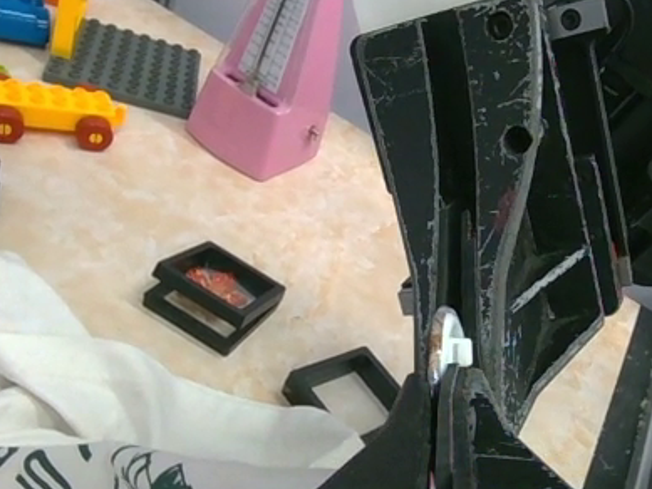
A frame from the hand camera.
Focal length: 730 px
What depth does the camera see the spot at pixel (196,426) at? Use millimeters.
It's about 448 mm away.
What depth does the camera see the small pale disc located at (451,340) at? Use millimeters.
It's about 166 mm away.
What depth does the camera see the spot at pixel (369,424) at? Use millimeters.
It's about 493 mm away.
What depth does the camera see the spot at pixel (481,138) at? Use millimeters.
It's about 196 mm away.
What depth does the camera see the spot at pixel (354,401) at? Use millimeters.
It's about 505 mm away.
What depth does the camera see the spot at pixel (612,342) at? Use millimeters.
It's about 668 mm away.
